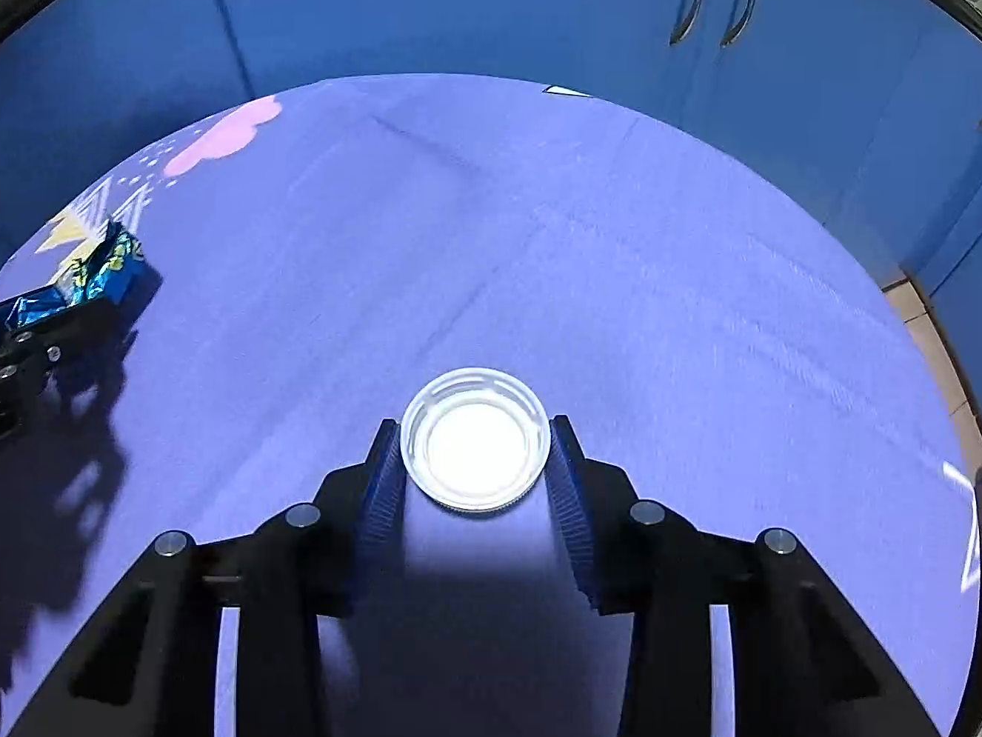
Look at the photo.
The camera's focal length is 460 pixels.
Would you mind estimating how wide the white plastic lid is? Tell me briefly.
That'd be about 3.9 cm.

